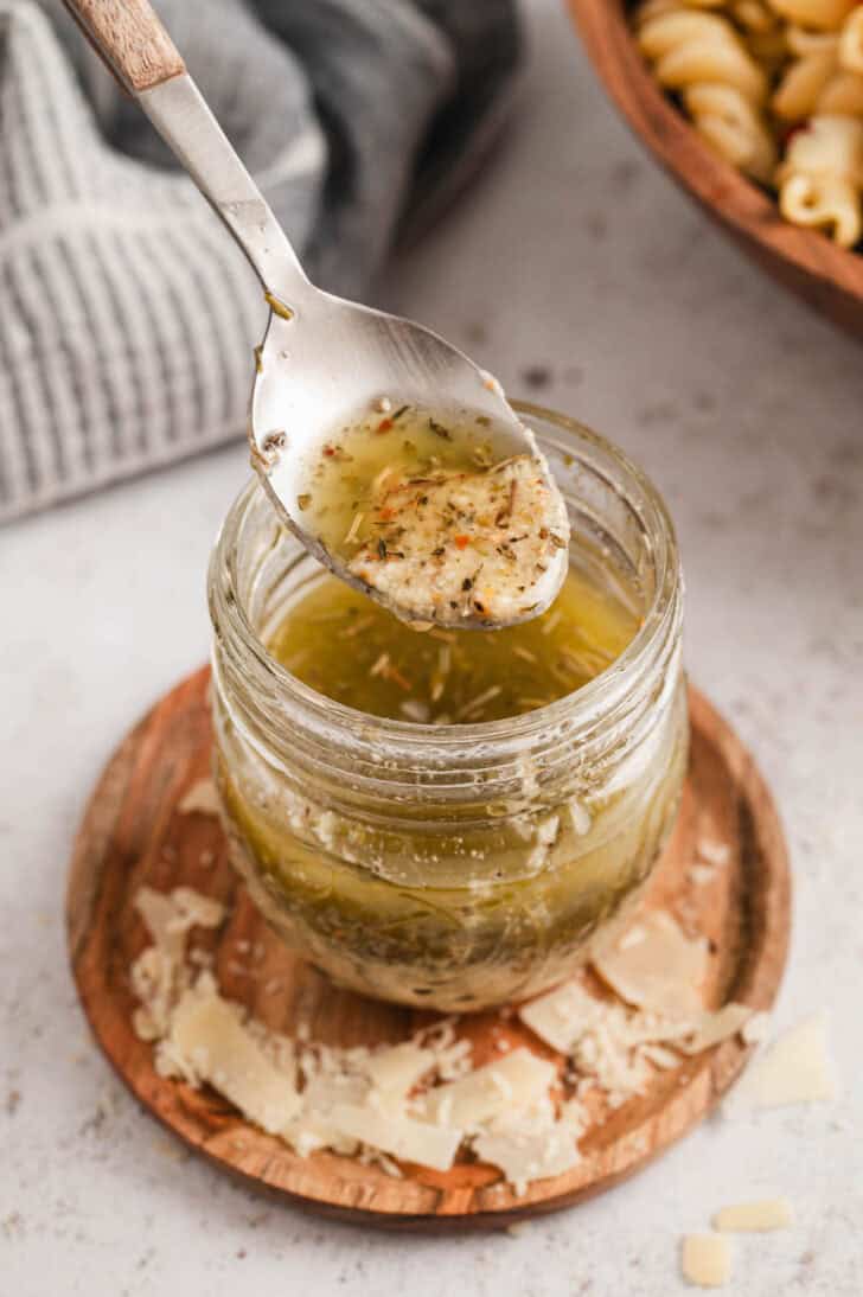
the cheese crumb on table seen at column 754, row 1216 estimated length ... 0.015m.
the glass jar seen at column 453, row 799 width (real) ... 0.096m.
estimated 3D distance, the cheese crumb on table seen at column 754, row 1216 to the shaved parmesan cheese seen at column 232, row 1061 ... 0.103m.
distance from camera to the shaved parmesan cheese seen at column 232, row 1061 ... 0.455m.
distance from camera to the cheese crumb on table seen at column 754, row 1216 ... 0.448m.
